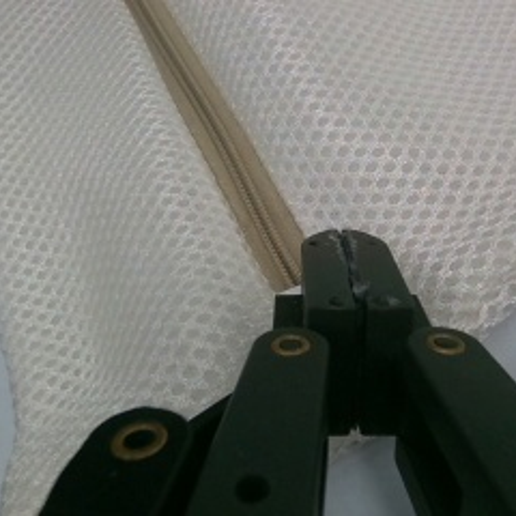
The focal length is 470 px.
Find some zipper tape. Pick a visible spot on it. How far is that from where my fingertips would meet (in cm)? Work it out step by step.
Where the fingertips would meet: pixel (350, 284), depth ≈ 11.2 cm
Zipper tape: pixel (213, 130), depth ≈ 13.5 cm
Ahead = object depth - fingertip depth = 13.5 - 11.2 = 2.3 cm
Right of the fingertips ≈ -3.8 cm
Down from the fingertips ≈ -4.3 cm
Total distance = √(ahead² + right² + down²) = √(2.3² + (-3.8)² + (-4.3)²) = 6.2 cm
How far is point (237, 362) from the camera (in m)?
0.093
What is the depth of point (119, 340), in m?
0.101
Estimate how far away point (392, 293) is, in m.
0.078
